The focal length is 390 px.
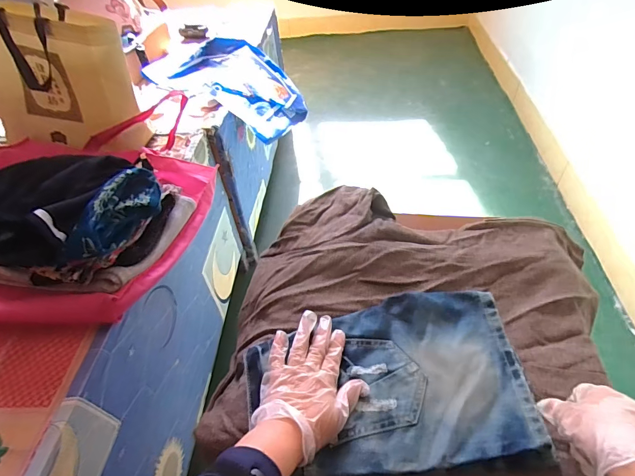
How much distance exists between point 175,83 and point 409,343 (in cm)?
97.0

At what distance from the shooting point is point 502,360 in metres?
0.532

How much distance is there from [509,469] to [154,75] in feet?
3.907

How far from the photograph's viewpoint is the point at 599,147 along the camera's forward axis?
118.2 centimetres

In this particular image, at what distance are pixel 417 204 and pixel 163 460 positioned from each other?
1.144 meters

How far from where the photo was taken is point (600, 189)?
117.9 centimetres

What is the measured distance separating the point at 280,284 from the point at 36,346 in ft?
1.160

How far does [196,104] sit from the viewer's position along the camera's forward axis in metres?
0.985

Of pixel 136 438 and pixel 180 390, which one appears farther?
pixel 180 390

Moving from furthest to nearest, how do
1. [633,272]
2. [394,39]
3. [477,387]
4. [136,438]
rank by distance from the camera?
1. [394,39]
2. [633,272]
3. [136,438]
4. [477,387]

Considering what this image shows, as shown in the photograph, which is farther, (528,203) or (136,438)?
(528,203)

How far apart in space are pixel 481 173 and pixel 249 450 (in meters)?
1.421

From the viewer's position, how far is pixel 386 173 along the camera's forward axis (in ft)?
5.220

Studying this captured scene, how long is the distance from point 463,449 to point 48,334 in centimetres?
56.4

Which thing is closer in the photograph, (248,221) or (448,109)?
(248,221)

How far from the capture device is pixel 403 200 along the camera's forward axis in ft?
4.862

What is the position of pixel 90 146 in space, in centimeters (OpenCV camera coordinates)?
(-45.1, -18.2, 77.2)

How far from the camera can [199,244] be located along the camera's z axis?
2.790 ft

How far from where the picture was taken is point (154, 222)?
62.9cm

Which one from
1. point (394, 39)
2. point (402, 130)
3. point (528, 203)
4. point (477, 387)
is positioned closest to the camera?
point (477, 387)

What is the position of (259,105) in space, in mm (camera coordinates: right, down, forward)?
(-158, -361, 1054)

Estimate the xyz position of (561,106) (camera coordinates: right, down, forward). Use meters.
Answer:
(0.873, -0.472, 1.386)

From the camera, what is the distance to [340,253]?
667 millimetres
